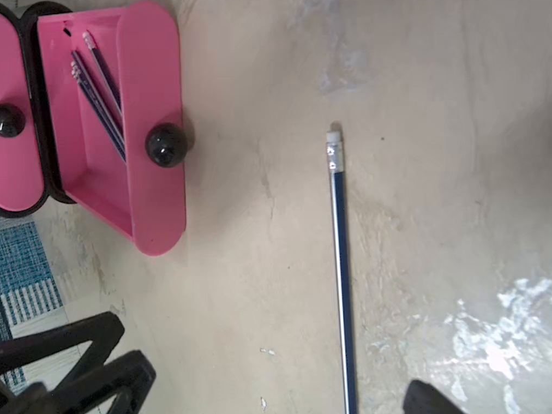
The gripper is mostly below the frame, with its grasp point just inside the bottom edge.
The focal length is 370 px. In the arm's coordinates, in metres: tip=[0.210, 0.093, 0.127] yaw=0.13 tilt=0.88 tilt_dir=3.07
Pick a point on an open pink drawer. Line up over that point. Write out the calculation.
Open pink drawer: pixel (154, 191)
Spot straight below the gripper: (430, 265)
Error right in the picture: about -0.188 m
Error up in the picture: about -0.004 m
Picture right, in the arm's axes = (cos(yaw), sin(yaw)) = (cos(0.13), sin(0.13)) = (0.992, 0.130)
Picture up, in the arm's axes = (-sin(yaw), cos(yaw)) = (-0.130, 0.992)
Move = error right * picture right + error up * picture up = -0.188 * (0.992, 0.130) + (-0.004) * (-0.130, 0.992) = (-0.186, -0.028) m
Target = tip + move = (0.210, 0.093) + (-0.186, -0.028) = (0.024, 0.065) m
Length of the move = sqrt((-0.186)^2 + (-0.028)^2) = 0.188 m
Lined up before moving (within 0.02 m)? 0.188 >= 0.02, so no
